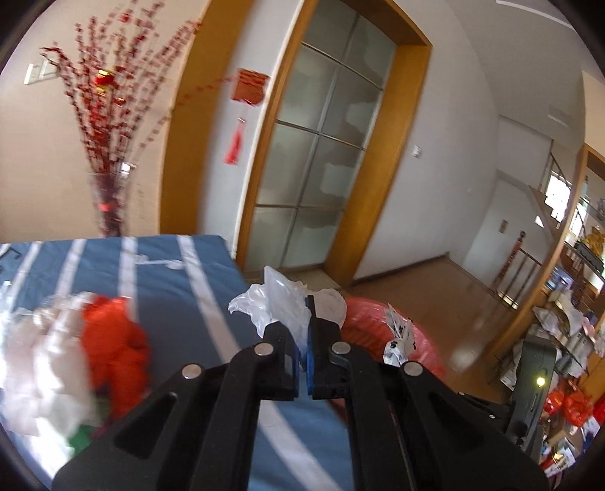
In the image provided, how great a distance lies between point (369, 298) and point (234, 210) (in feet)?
4.468

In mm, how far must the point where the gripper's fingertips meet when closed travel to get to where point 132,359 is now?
182

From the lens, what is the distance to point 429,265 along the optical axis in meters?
2.944

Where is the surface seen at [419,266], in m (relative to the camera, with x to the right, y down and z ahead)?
(1.562, 0.256, 2.789)

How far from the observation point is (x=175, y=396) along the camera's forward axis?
52 millimetres

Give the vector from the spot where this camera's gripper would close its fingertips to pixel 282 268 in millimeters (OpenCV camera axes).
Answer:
(-142, 133, 1638)

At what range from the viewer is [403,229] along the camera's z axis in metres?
1.959

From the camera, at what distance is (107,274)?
298 millimetres

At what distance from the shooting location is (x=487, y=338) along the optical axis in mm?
1700

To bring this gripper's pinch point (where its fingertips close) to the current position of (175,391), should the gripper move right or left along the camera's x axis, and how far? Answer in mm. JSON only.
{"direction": "left", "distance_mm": 38}

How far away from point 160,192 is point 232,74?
51.0 cm

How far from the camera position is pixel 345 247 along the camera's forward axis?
1.796 meters

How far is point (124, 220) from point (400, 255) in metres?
2.277

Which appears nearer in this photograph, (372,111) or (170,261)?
(170,261)

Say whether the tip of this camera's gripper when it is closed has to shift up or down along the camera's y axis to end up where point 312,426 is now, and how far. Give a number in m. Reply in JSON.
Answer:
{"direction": "down", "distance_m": 0.171}

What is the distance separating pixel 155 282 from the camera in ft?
1.091

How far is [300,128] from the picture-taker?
1.236 meters

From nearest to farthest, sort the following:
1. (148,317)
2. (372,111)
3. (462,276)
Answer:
(148,317) → (372,111) → (462,276)

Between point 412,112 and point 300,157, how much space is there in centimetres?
82.8

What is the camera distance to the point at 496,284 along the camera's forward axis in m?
2.912

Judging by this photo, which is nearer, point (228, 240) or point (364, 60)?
point (228, 240)

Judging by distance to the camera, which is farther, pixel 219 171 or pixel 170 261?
pixel 219 171

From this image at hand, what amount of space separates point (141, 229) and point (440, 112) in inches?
85.23

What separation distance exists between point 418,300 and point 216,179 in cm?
204.4

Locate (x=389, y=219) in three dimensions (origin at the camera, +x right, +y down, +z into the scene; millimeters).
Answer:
(692, -216, 1724)

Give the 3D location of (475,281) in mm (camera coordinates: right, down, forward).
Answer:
(2916, 575, 3042)

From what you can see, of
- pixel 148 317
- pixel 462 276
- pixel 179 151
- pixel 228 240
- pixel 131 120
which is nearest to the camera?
pixel 148 317
